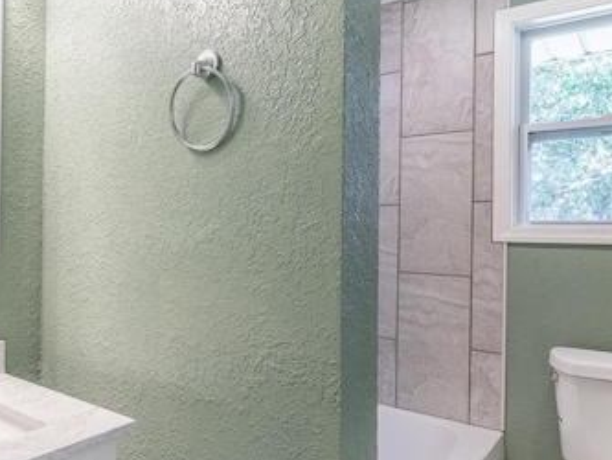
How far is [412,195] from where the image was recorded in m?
2.47

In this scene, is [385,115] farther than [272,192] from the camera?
Yes

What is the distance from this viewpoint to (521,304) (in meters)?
2.29

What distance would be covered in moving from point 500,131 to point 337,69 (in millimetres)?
1557

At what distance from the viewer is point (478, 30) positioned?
235 cm

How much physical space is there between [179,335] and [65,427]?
0.96 feet

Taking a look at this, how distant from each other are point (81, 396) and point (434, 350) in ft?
5.26

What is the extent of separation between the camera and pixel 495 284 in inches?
91.3

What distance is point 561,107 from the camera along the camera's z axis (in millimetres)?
2340

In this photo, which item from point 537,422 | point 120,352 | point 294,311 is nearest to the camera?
point 294,311

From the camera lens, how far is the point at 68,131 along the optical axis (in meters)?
1.30

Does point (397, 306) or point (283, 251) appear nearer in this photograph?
point (283, 251)

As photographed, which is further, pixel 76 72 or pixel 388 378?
pixel 388 378

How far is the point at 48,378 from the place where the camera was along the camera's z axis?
1351mm

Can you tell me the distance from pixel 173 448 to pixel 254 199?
587 millimetres

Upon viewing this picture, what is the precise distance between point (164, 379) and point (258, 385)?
0.84 ft

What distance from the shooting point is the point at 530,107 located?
237cm

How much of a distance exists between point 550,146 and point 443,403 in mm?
1174

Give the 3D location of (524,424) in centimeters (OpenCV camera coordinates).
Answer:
(85, 78, 230)

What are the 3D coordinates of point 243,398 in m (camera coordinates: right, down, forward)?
(-0.13, 0.33, 1.04)

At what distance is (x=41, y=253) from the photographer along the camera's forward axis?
1.36 m

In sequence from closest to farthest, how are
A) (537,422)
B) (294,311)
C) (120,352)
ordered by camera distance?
(294,311), (120,352), (537,422)

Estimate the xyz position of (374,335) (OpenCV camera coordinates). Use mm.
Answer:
(120, 201, 1035)
